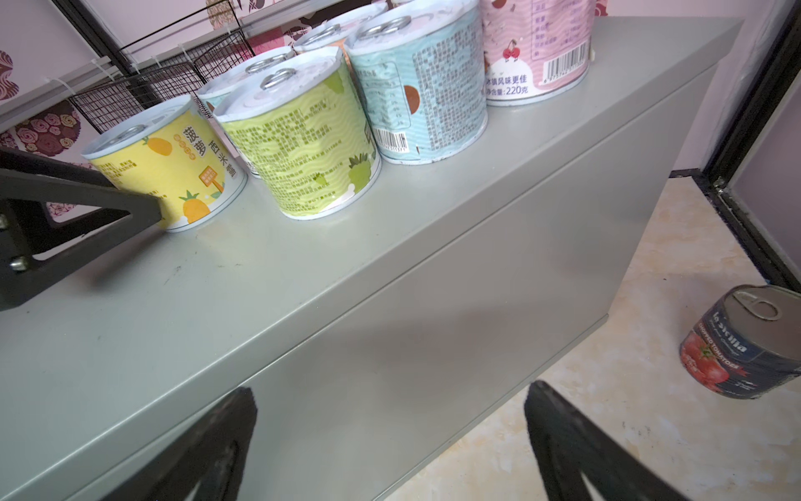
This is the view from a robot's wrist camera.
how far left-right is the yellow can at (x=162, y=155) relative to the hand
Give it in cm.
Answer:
13.7 cm left, approximately.
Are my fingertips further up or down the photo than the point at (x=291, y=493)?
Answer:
In the photo, the fingertips appear further up.
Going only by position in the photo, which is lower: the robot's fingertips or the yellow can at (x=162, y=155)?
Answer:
In the photo, the robot's fingertips appear lower than the yellow can at (x=162, y=155).
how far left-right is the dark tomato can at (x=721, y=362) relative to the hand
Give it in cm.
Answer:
35.4 cm right, approximately.
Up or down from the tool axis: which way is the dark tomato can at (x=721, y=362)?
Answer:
Move the gripper down.
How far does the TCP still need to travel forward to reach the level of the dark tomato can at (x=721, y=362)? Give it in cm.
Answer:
Approx. 14.4 cm.
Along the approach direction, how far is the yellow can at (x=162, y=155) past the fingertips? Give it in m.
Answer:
0.116 m forward.
